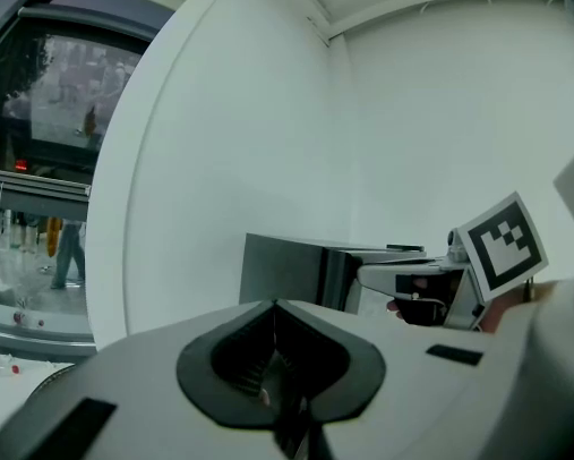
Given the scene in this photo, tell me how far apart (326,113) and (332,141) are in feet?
0.577

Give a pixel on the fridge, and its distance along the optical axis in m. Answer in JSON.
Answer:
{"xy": [290, 266], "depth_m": 0.326}

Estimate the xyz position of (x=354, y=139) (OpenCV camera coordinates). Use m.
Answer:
(0.409, -0.517, 0.894)

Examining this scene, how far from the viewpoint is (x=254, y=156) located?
57.6 cm

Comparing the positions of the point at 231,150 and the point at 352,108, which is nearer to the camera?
the point at 231,150

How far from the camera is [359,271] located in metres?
0.202

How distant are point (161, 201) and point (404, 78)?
138.1cm

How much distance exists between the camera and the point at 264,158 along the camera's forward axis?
1.995 ft

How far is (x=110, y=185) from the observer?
0.273m

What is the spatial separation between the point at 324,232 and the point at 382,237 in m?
0.300

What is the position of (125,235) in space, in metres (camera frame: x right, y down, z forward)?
(-0.402, 0.024, 0.322)

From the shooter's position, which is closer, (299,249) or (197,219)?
(299,249)

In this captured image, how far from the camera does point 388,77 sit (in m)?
0.757

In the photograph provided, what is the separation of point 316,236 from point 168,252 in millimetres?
675

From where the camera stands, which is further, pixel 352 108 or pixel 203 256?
pixel 352 108

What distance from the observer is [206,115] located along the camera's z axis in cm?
43.2

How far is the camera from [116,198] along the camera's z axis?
0.288m

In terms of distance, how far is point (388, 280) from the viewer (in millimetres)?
171
